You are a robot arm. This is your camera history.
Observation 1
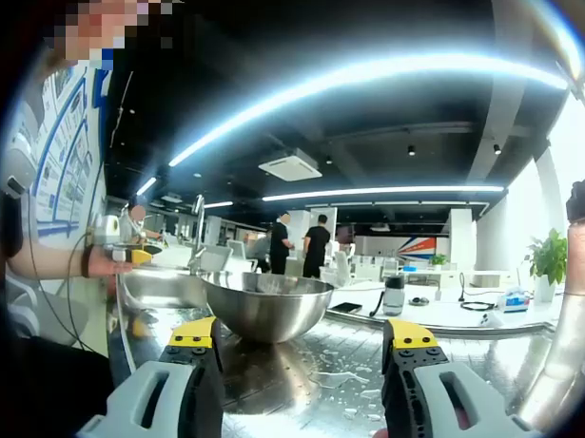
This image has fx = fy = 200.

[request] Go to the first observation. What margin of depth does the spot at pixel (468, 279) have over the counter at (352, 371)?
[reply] 2.8 m
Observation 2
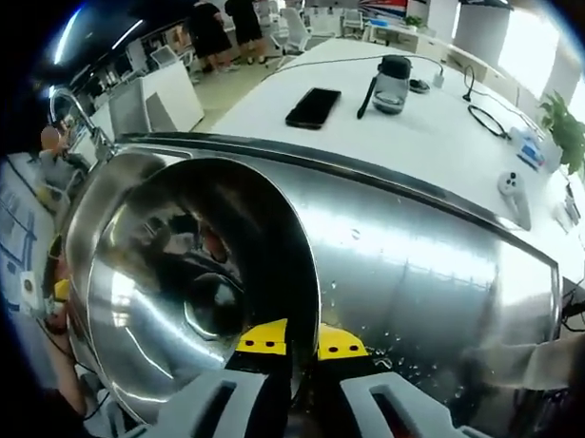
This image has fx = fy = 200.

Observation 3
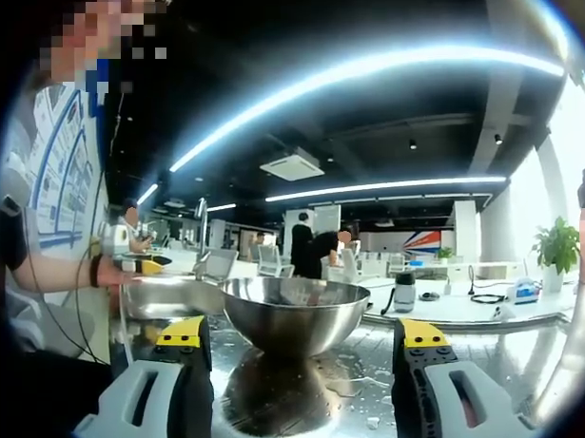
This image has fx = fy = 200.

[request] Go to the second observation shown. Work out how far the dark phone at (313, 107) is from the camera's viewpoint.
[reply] 0.4 m
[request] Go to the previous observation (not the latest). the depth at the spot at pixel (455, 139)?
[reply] 0.3 m
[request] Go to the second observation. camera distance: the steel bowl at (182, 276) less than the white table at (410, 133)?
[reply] yes
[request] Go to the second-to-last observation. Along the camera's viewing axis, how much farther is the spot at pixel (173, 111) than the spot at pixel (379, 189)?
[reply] 1.2 m
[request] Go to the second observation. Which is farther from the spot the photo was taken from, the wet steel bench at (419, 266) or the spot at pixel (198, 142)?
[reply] the spot at pixel (198, 142)
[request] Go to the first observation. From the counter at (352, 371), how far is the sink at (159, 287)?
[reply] 0.7 m
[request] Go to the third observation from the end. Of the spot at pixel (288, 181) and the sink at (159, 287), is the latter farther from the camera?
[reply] no
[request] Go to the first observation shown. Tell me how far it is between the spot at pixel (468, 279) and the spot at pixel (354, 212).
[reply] 3.5 m
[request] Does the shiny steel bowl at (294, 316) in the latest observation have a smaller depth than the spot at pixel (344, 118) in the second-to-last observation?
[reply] yes
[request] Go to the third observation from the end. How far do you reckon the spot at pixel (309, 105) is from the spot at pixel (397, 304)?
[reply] 2.4 m
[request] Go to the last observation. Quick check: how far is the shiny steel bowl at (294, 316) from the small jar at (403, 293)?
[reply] 0.5 m
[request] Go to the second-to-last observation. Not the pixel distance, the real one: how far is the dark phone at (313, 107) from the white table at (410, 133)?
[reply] 0.2 m
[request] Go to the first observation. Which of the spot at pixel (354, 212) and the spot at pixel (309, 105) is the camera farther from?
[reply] the spot at pixel (354, 212)
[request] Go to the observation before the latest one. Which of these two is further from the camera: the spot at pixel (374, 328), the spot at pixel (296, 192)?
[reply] the spot at pixel (296, 192)
